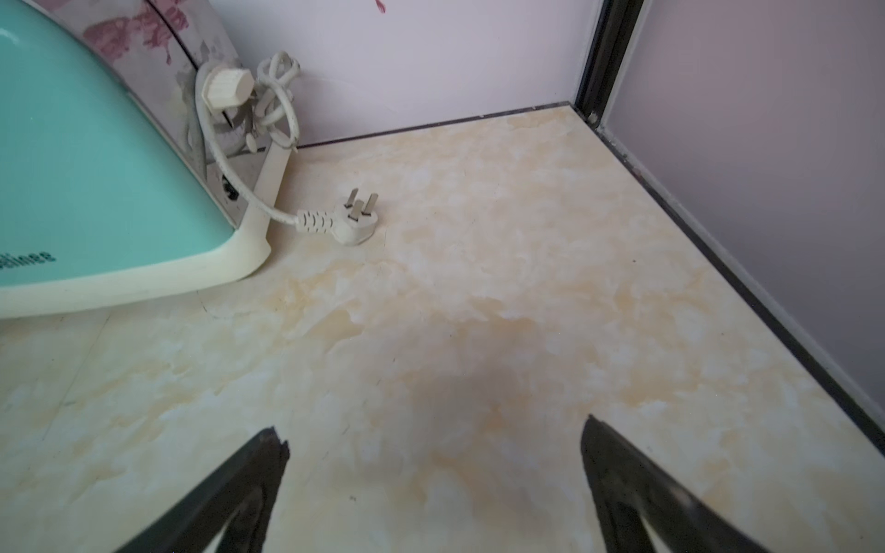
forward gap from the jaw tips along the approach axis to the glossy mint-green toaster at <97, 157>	11 centimeters
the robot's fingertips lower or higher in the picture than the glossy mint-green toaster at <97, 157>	lower
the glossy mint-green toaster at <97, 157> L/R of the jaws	left
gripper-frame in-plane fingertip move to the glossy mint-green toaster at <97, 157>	19 centimeters left / 6 centimeters up
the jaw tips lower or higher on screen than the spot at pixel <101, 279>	lower
